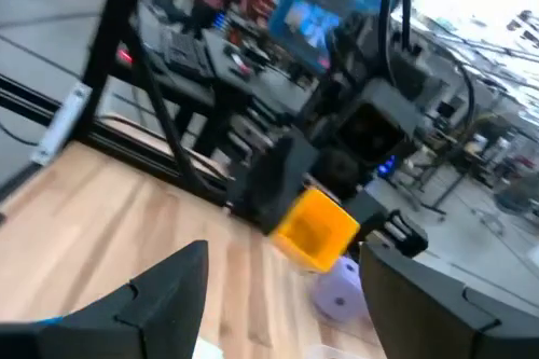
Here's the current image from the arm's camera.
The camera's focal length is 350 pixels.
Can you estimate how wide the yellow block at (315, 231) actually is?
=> Approx. 3.4 cm.
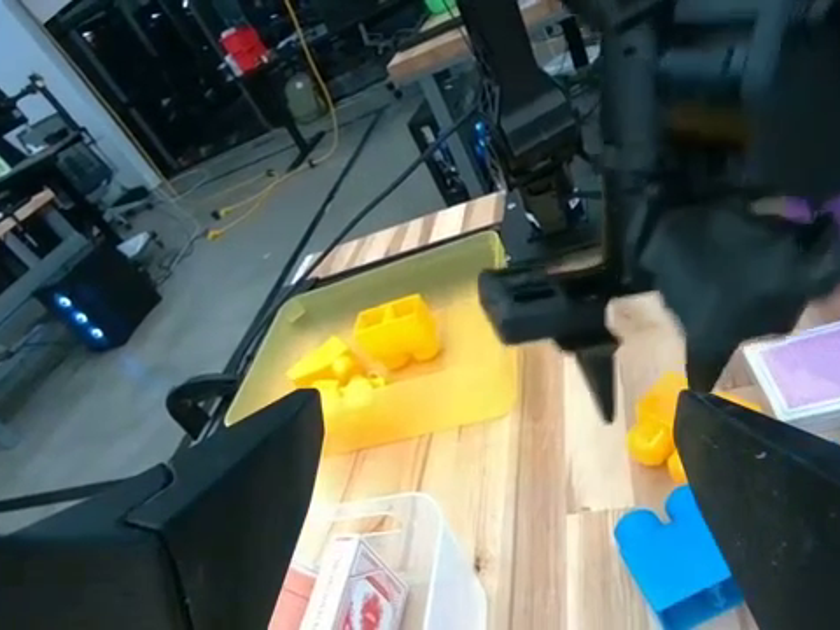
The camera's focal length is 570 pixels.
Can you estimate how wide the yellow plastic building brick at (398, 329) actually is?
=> Approx. 7.5 cm.
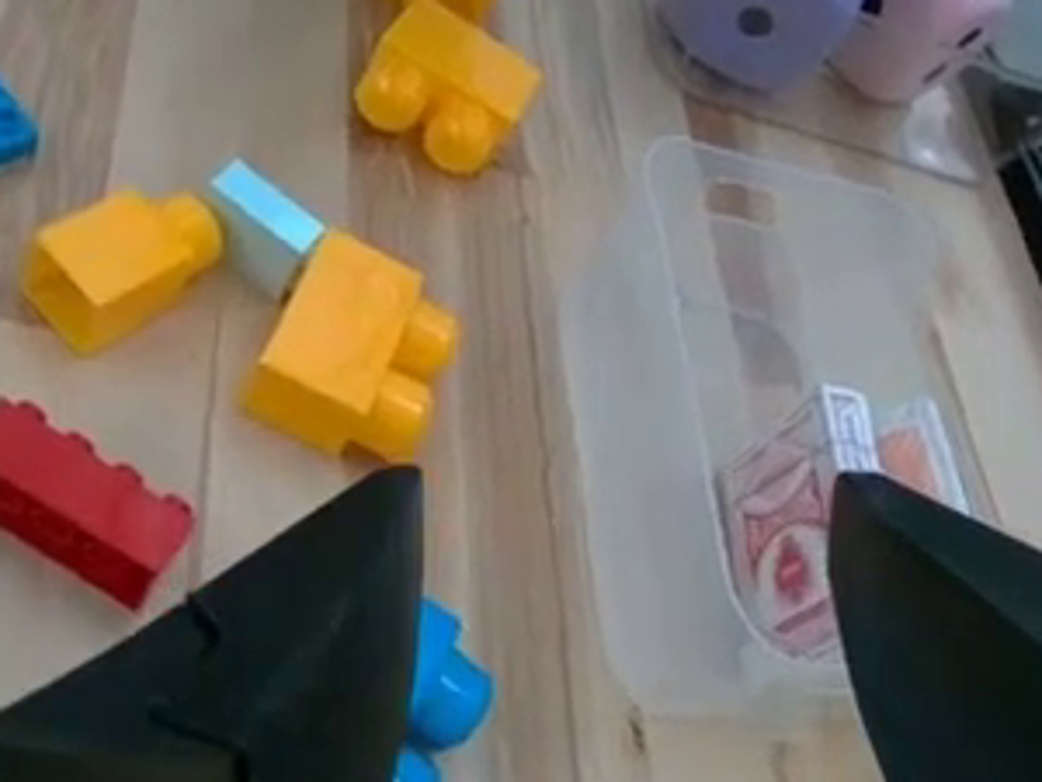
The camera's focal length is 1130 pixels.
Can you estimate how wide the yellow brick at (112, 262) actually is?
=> Approx. 3.7 cm.
